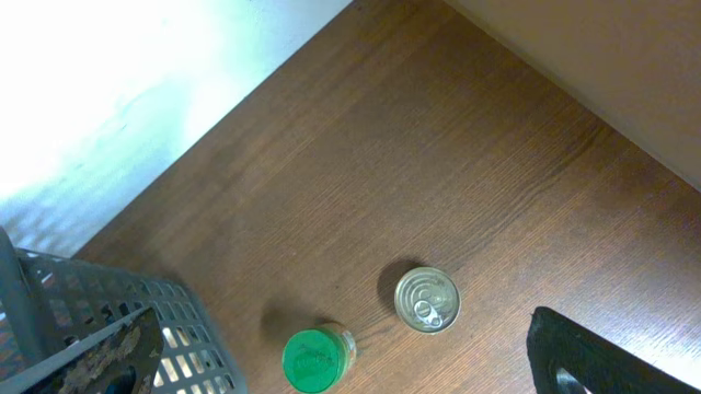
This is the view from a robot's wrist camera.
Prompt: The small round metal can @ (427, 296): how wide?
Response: A gripper closing on the small round metal can @ (427, 296) needs an opening of about 7.4 centimetres.

